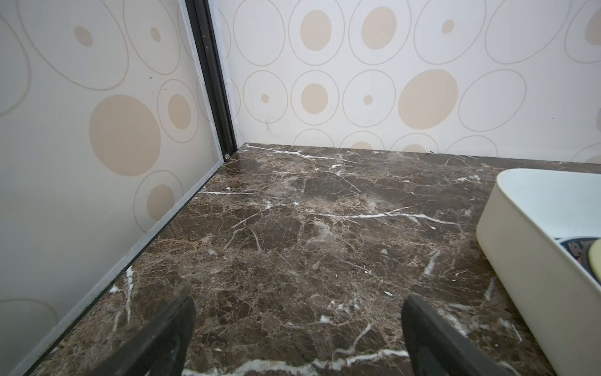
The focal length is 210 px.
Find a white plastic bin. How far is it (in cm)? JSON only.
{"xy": [543, 205], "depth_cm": 25.0}
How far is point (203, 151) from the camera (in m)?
0.463
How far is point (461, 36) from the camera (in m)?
0.358
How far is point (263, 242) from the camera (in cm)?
26.6
